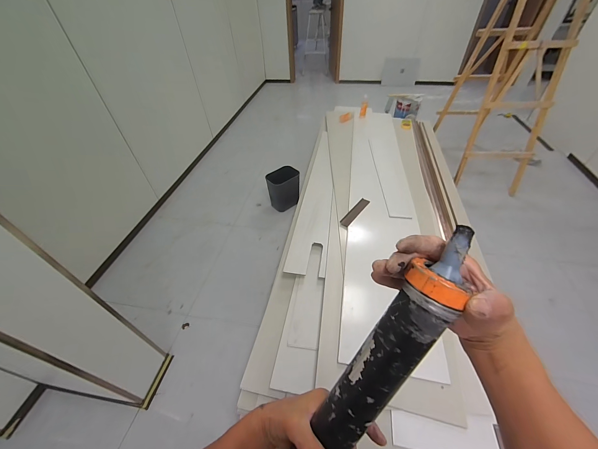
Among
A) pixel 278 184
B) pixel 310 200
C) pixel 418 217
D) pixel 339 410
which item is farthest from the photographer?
pixel 278 184

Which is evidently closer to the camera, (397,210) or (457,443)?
(457,443)

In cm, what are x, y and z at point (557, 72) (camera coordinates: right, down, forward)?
(189.2, -111.4, 186.2)

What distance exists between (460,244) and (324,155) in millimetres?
2310

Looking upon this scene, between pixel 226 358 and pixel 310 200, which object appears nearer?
pixel 226 358

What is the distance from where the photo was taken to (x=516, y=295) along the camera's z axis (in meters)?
1.794

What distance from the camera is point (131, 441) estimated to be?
1.221m

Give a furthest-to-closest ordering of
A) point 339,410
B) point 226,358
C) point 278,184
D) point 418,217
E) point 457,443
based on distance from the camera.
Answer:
1. point 278,184
2. point 418,217
3. point 226,358
4. point 457,443
5. point 339,410

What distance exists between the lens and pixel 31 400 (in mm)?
1282

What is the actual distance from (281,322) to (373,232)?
743mm

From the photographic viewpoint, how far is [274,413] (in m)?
0.332

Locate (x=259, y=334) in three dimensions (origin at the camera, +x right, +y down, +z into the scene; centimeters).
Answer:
(-19.4, 54.1, 125.8)

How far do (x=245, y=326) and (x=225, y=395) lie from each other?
0.371 metres

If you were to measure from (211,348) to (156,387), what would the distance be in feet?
1.029

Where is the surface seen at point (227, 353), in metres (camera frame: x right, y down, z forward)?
(-0.422, 0.763, 1.507)

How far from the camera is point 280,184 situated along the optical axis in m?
2.228

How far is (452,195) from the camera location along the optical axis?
2.012 meters

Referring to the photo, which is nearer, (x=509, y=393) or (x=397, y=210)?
(x=509, y=393)

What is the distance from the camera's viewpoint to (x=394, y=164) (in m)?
2.181

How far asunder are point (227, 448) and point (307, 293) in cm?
101.4

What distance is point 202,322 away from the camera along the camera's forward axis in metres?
1.640

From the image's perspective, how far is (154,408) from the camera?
1301 millimetres

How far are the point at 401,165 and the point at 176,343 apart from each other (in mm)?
2115
